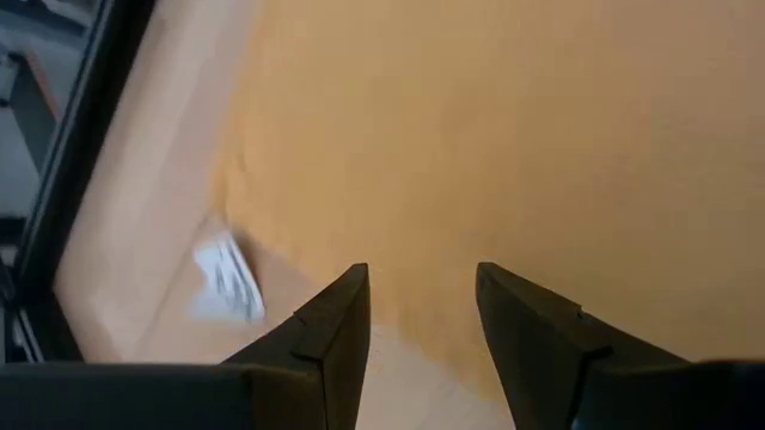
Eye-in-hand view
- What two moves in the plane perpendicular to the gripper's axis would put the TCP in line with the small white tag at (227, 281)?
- Shift 3.3 in left and 1.3 in down.
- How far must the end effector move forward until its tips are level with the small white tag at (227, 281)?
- 2.5 in along the approach axis.
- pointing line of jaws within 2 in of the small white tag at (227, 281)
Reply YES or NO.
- NO
